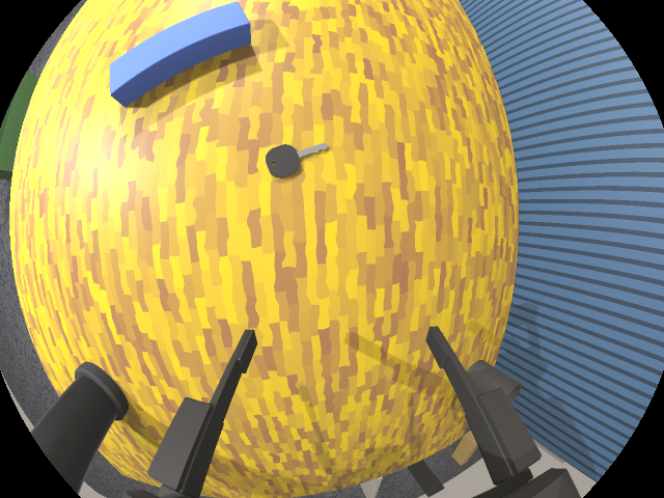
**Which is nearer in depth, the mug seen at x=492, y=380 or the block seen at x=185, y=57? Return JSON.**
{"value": "block"}

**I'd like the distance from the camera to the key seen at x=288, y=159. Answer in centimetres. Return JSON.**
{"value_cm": 17.1}

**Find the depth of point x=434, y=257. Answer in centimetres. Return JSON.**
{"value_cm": 22.4}

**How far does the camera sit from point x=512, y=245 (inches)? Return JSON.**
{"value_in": 10.6}

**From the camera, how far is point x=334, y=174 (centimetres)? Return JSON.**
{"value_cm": 18.6}

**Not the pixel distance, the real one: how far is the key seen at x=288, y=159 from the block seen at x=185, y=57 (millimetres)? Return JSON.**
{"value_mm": 155}

